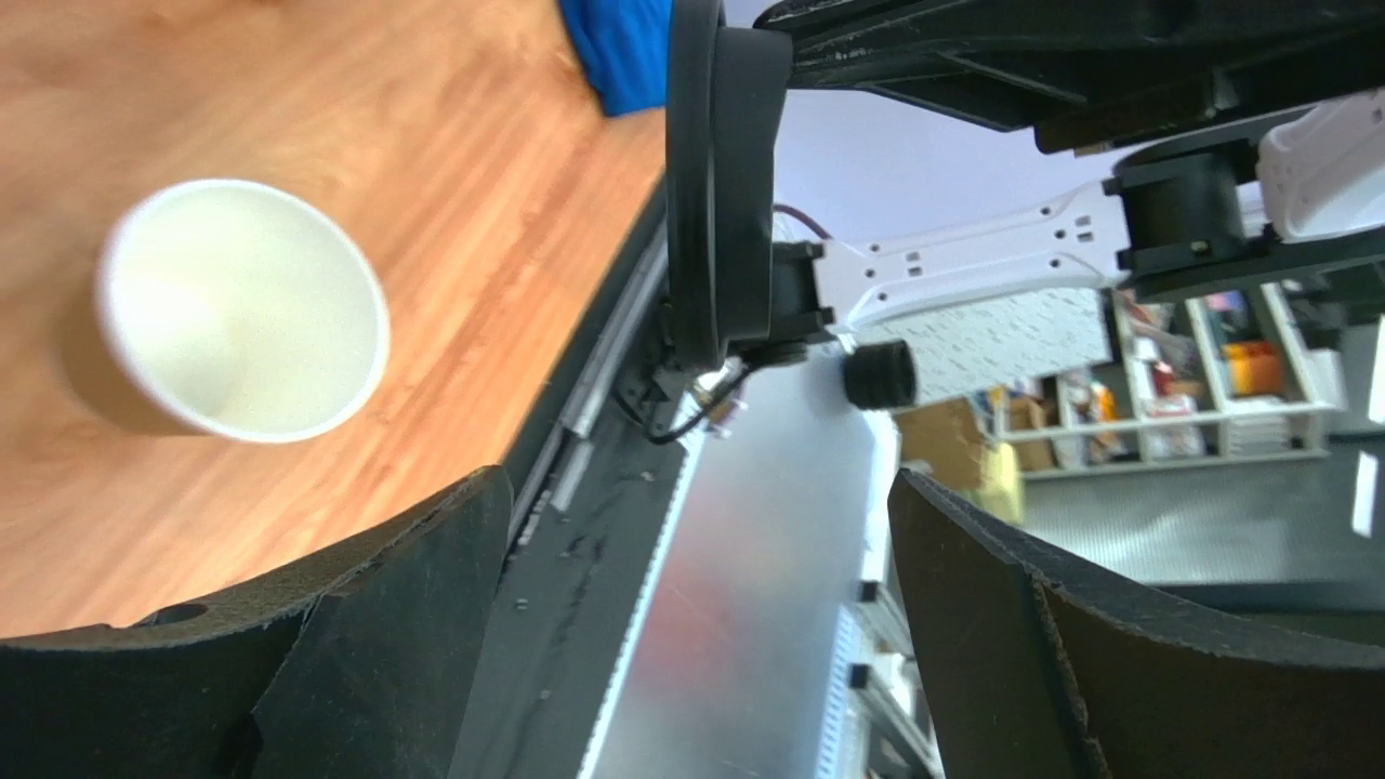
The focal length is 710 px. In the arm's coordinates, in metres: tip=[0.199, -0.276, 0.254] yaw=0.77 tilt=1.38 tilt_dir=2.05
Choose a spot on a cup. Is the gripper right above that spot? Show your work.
Cup: pixel (228, 326)
Going straight down, the gripper lands at: (196, 556)
Offset right in the picture: about -0.013 m (measured in the arm's xy plane; from this camera angle, the point appears right of the landing spot)
Offset up in the picture: about 0.096 m
Picture right, in the arm's axes = (cos(yaw), sin(yaw)) = (cos(0.77), sin(0.77)) = (0.718, 0.696)
Picture up, in the arm's axes = (-sin(yaw), cos(yaw)) = (-0.696, 0.718)
Move = offset right * picture right + offset up * picture up = -0.013 * (0.718, 0.696) + 0.096 * (-0.696, 0.718) = (-0.076, 0.060) m
Goal = tip + move = (0.199, -0.276) + (-0.076, 0.060) = (0.123, -0.216) m
Distance to move = sqrt((-0.076)^2 + 0.060^2) = 0.097 m
Lined up (within 0.02 m)? 0.097 >= 0.02, so no
